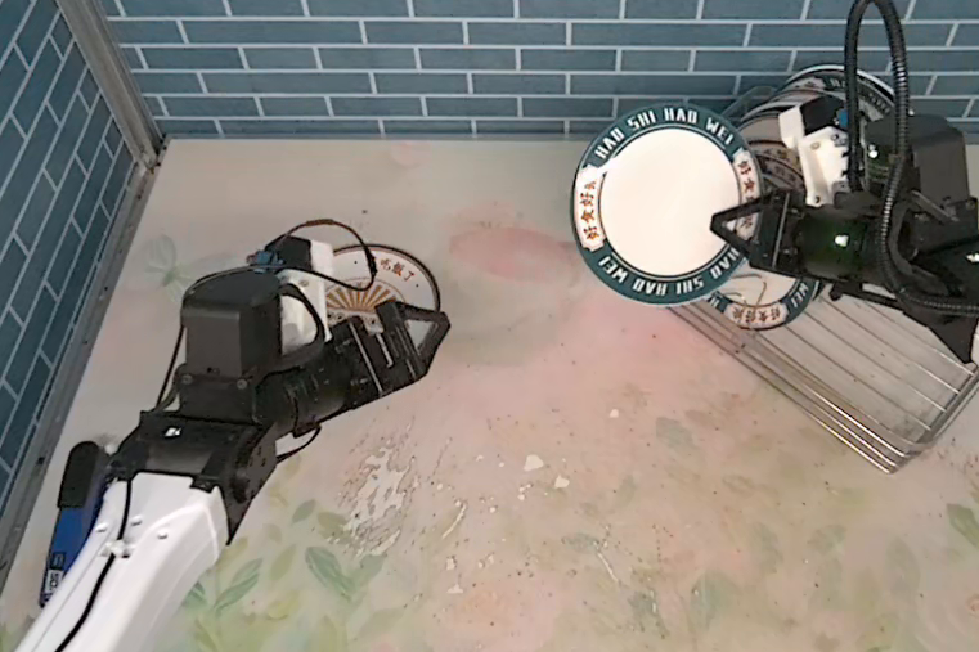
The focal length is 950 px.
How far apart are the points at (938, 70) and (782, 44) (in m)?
0.21
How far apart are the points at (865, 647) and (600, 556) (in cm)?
24.7
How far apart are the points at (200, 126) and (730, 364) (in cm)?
75.4
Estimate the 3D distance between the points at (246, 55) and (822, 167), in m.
0.75
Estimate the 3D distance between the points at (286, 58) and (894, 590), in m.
0.90
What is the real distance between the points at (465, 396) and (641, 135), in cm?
34.5
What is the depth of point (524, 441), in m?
0.97
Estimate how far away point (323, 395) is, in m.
0.70
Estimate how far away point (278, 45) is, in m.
1.16
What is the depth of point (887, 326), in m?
1.03
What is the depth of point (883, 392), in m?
0.99
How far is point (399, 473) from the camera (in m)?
0.94
